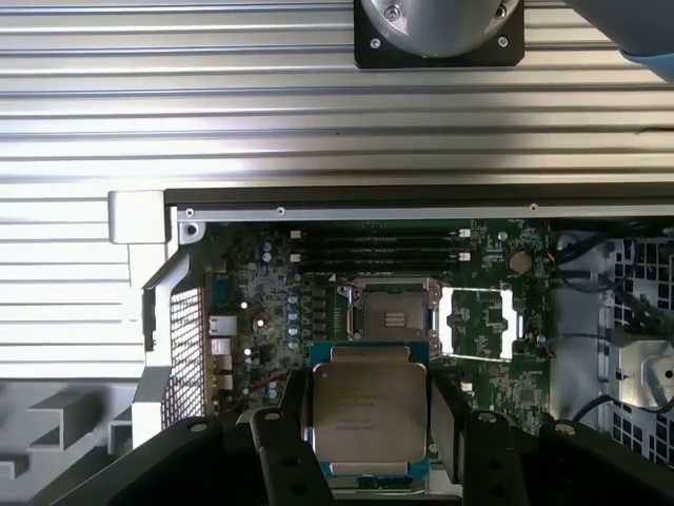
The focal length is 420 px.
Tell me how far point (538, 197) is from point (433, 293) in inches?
6.33

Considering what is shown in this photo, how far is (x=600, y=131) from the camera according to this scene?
38.9cm

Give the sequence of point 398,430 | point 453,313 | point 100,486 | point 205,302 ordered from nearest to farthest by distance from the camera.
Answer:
point 100,486, point 398,430, point 205,302, point 453,313

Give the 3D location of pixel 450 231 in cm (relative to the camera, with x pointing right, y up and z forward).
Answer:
(10.0, 2.4, 37.2)

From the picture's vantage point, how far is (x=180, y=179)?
395 millimetres

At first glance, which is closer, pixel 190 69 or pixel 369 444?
pixel 369 444

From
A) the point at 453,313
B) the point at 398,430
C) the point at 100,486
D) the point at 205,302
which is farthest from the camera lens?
the point at 453,313

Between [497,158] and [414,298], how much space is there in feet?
0.507

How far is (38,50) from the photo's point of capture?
1.295 ft

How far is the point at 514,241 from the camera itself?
1.230 ft

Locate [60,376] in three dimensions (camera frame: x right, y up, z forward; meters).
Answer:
(-0.273, -0.117, 0.405)

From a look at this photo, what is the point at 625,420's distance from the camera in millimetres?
370

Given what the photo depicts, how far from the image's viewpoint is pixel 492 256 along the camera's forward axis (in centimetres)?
37.5

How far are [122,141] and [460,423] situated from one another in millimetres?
400

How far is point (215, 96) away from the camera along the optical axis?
392mm

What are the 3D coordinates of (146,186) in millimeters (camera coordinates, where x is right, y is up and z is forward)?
(-183, 69, 396)

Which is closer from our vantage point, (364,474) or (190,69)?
(364,474)

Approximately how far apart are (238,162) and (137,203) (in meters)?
0.179

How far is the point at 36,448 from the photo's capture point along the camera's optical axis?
36.6 centimetres

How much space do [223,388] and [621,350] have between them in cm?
31.7

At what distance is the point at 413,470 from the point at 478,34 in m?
0.362

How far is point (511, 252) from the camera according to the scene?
0.375 metres
